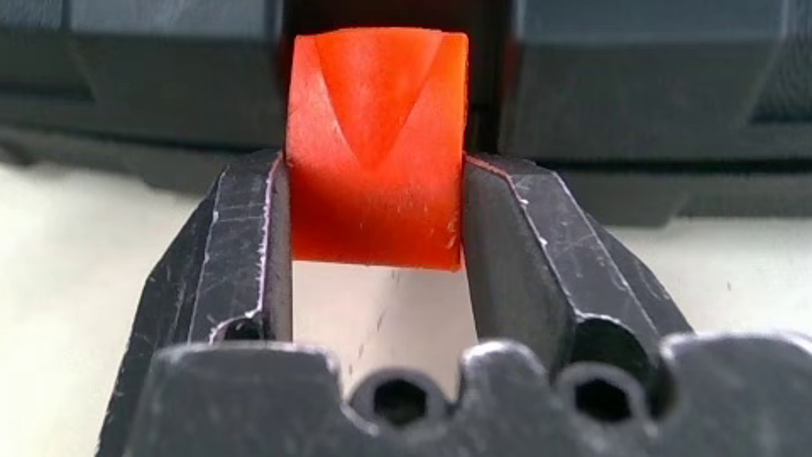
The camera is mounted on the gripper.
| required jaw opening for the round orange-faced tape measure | 1.0 in. |
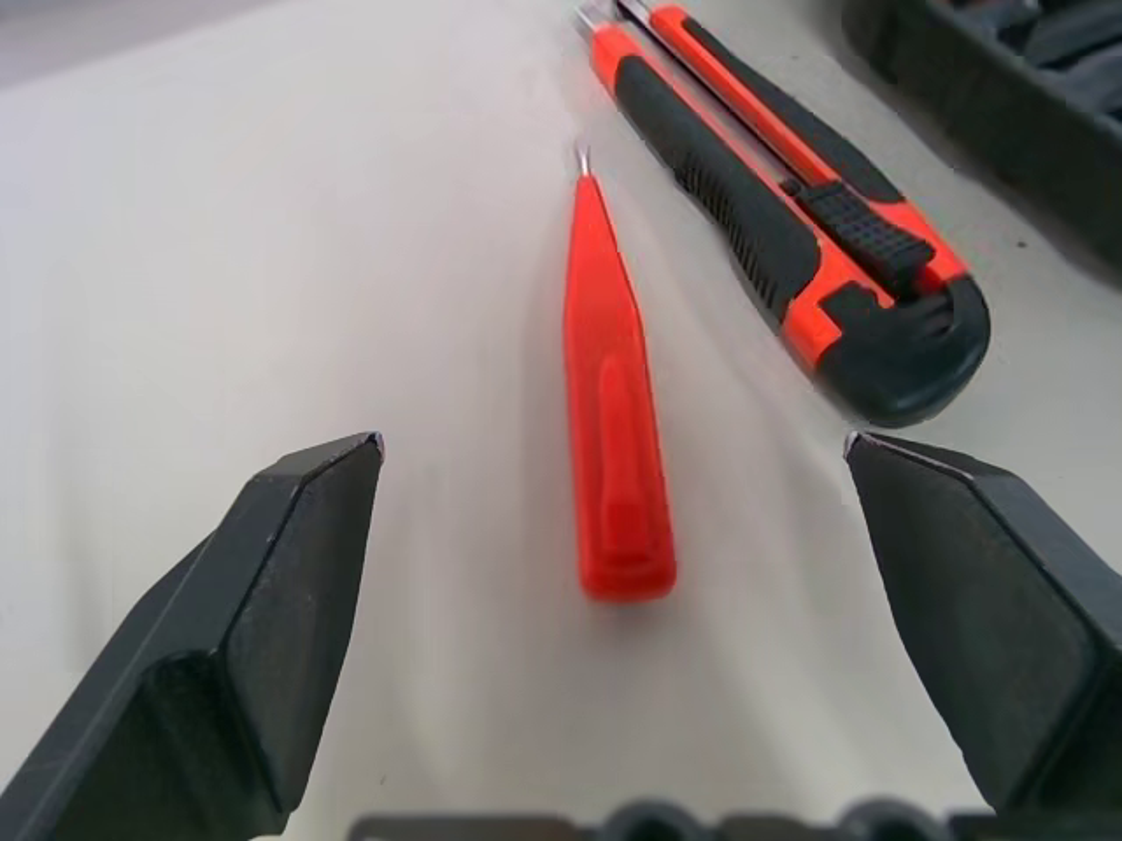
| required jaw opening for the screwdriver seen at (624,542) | 0.6 in. |
